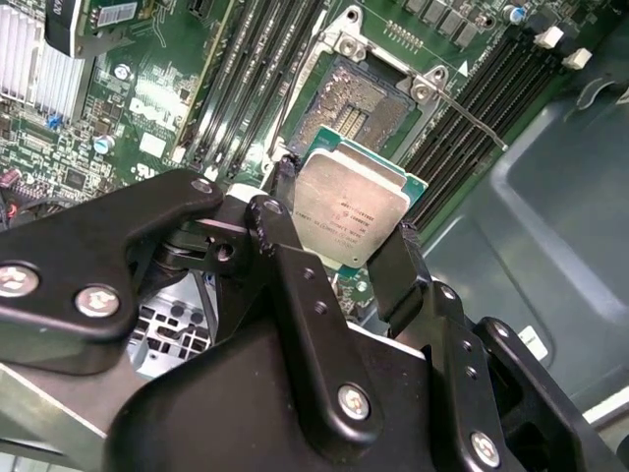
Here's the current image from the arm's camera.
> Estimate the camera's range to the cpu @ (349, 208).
6 in.
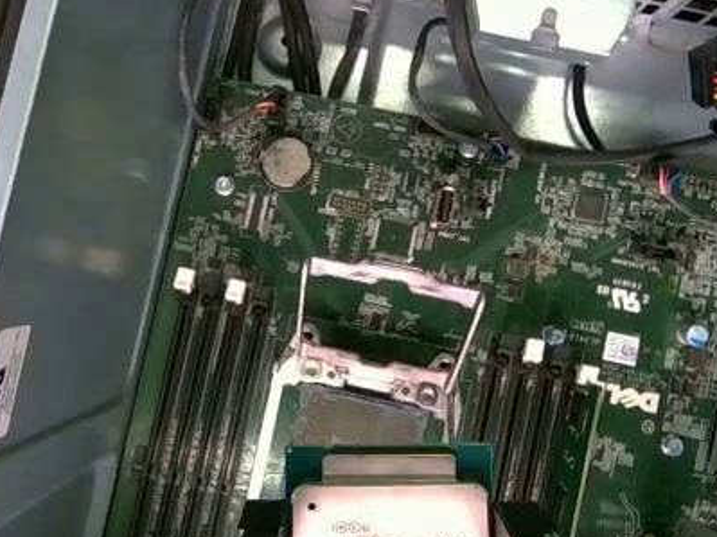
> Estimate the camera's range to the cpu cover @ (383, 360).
11 in.
